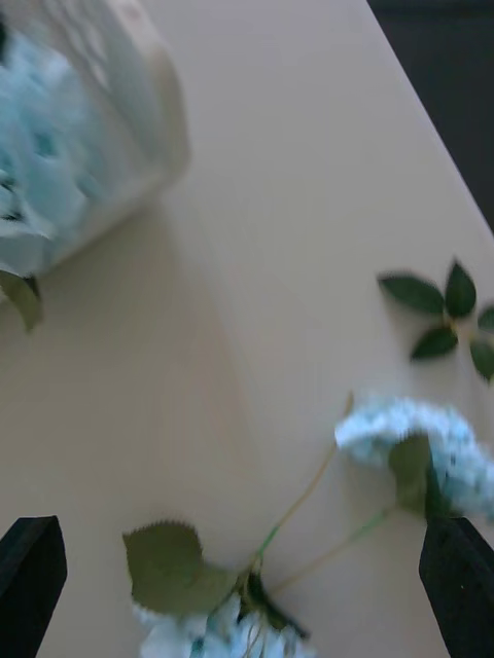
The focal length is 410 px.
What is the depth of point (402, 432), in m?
0.33
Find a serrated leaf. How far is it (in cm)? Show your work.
Position in the image: (460, 291)
Edges: (461, 265), (461, 317)
Apparent size = 317 - 265 = 52 px
Actual size ~ 5.1 cm
Depth = focal length * actual size / apparent size = 410 * 5.1 / 52 = 40.2 cm
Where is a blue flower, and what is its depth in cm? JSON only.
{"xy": [462, 471], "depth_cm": 31.7}
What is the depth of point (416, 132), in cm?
38.2
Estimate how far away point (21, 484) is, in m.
0.34
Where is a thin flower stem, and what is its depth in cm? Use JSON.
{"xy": [375, 521], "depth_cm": 41.9}
